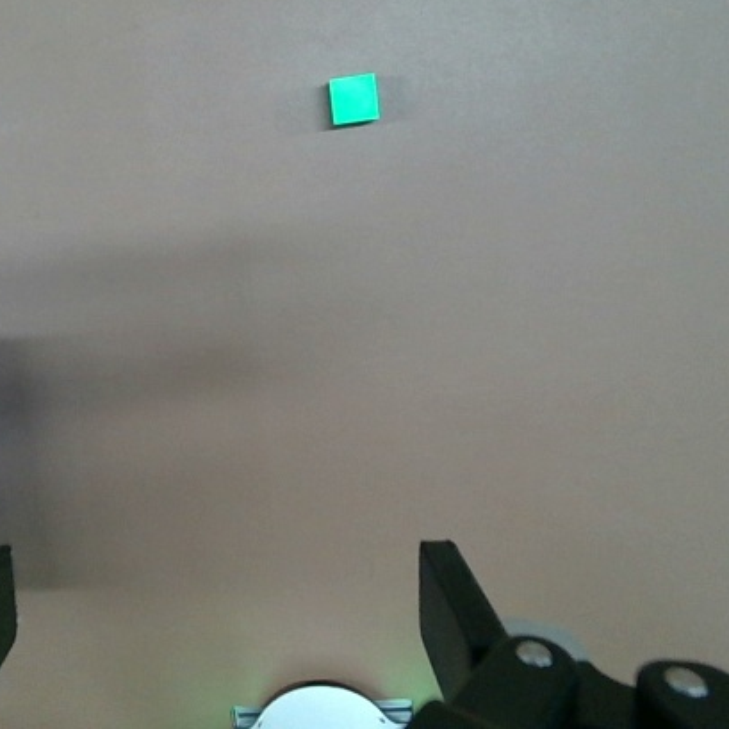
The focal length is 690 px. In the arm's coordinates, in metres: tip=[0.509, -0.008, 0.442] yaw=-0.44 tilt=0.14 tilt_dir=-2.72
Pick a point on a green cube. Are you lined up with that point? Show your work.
Green cube: at (352, 91)
Where the gripper would land: (293, 257)
Error right in the picture ≈ 0.048 m
Error up in the picture ≈ 0.136 m
Picture right, in the arm's axes = (cos(yaw), sin(yaw)) = (cos(-0.44), sin(-0.44)) = (0.905, -0.426)
Picture up, in the arm's axes = (-sin(yaw), cos(yaw)) = (0.426, 0.905)
Move = error right * picture right + error up * picture up = 0.048 * (0.905, -0.426) + 0.136 * (0.426, 0.905) = (0.101, 0.103) m
New position = tip + move = (0.509, -0.008) + (0.101, 0.103) = (0.610, 0.095) m
Distance to move = sqrt(0.101^2 + 0.103^2) = 0.144 m
Lined up (within 0.02 m)? 0.144 >= 0.02, so no
